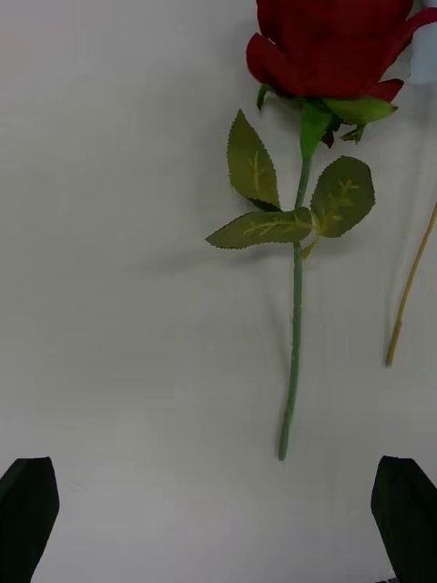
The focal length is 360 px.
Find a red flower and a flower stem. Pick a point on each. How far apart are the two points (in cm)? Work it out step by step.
Red flower: at (346, 49), depth ≈ 15.4 cm
Flower stem: at (296, 331), depth ≈ 25.8 cm
Difference across the image ≈ 13.4 cm
Depth difference = 25.8 − 15.4 = 10.4 cm
Straight-line distance = √(difference across the image² + depth difference²) = √(13.4² + 10.4²) = 17.0 cm
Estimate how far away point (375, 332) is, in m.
0.27
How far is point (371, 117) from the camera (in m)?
0.18
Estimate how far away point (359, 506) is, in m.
0.31
